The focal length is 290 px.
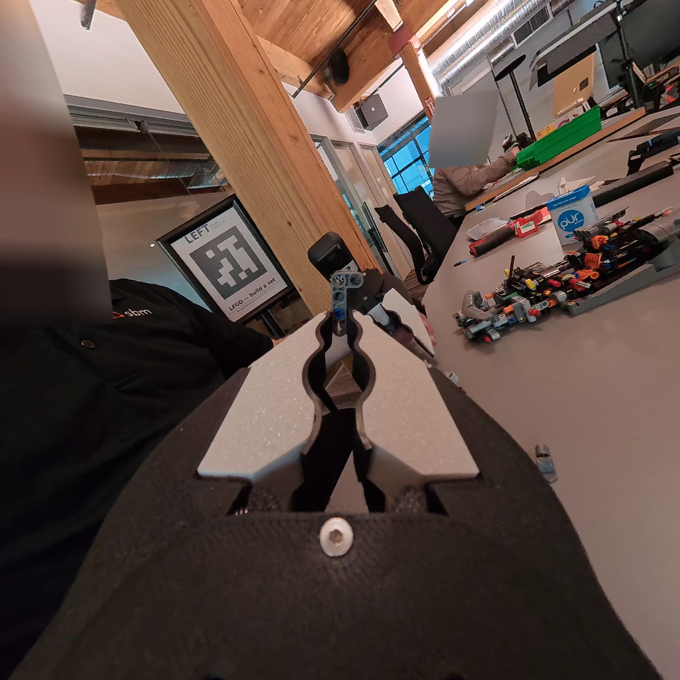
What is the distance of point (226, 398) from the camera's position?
8.2cm

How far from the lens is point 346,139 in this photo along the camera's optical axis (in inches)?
179.20

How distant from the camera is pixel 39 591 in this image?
0.188 meters

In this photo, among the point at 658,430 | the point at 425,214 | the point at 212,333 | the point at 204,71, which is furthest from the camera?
the point at 425,214

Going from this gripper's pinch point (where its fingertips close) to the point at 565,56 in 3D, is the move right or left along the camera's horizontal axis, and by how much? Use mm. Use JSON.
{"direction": "right", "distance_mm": 970}

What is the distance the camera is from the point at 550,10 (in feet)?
15.451

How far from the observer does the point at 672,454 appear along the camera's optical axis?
147 mm

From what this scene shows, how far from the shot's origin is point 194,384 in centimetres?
34.1

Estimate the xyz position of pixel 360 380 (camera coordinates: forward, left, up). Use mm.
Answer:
(108, -8, -15)

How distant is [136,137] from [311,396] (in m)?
2.775

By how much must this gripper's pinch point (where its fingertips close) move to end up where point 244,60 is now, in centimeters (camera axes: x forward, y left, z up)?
(44.0, 19.9, 56.6)

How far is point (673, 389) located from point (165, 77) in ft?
3.141

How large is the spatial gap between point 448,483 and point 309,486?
0.341 meters

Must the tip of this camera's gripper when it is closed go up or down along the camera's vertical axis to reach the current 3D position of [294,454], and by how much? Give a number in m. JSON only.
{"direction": "down", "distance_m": 0.042}

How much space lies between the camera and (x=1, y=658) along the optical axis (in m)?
0.173

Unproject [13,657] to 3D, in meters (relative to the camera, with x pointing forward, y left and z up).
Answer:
(0.176, 0.201, -0.196)

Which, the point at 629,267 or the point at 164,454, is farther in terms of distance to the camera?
the point at 629,267

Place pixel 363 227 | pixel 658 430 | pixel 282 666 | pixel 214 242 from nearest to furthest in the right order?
pixel 282 666 < pixel 658 430 < pixel 214 242 < pixel 363 227

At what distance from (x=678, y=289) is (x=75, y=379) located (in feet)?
1.743

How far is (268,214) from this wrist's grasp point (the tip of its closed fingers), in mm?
632

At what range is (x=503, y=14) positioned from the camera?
4.465m

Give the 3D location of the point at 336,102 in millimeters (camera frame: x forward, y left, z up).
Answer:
(4552, 54, 3795)

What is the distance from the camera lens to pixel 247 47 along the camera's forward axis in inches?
24.10

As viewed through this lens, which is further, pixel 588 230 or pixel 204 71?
pixel 204 71

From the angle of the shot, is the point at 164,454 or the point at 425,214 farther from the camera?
the point at 425,214

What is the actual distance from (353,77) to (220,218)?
16.770ft

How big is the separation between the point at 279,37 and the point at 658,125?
416.9cm
